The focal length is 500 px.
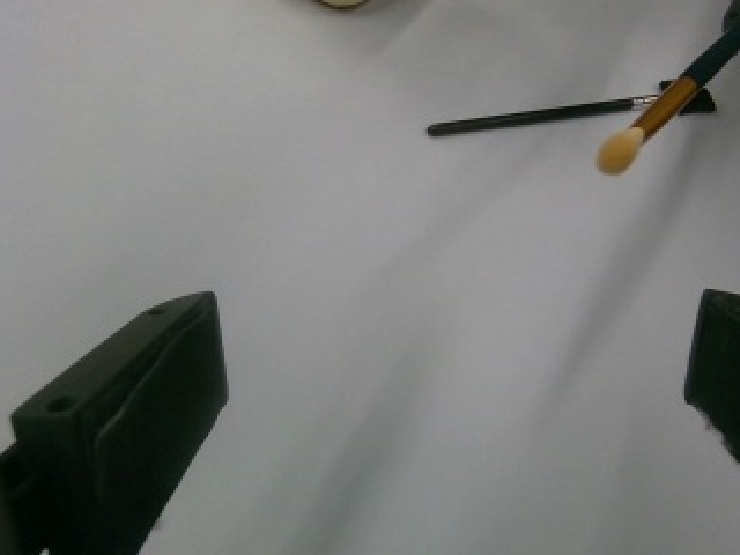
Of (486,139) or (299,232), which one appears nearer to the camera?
(299,232)

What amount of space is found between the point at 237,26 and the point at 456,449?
24.9 centimetres

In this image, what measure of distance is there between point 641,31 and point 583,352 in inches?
8.82

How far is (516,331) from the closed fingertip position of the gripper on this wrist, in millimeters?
92

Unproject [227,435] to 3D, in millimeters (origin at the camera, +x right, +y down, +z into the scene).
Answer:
(-48, 53, 173)

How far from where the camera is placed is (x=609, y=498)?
164 millimetres

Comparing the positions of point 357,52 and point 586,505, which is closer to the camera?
point 586,505

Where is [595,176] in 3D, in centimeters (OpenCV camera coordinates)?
(10.9, -4.9, 23.5)

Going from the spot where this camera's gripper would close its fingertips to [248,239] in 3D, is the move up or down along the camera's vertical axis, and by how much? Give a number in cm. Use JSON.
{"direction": "up", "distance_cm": 2.3}

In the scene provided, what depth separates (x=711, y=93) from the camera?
26.9 centimetres

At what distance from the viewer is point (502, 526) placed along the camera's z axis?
0.160 m

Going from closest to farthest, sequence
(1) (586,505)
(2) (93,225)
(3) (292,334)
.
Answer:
(1) (586,505)
(3) (292,334)
(2) (93,225)

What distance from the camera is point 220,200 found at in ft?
0.729

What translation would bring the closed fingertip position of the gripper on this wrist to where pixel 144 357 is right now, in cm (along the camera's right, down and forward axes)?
(-4.9, 0.4, -4.1)

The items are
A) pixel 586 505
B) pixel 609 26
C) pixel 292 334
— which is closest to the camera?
pixel 586 505

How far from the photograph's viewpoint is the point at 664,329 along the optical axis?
19.6 cm

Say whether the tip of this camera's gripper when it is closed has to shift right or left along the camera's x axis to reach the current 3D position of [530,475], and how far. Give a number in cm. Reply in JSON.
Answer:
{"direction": "right", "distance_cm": 3.8}

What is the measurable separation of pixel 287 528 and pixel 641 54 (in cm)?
30.7

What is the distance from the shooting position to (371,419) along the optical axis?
6.94 inches

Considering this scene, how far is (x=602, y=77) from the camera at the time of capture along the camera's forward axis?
0.890 ft

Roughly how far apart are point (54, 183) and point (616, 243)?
0.808ft

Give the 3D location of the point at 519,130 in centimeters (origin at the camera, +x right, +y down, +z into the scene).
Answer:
(7.6, -7.4, 24.9)

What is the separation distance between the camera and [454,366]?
18.7cm

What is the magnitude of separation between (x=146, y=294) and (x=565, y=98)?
0.225 meters

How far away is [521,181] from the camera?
9.14 inches

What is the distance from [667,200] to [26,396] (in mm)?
275

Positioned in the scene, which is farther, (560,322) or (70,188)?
(70,188)
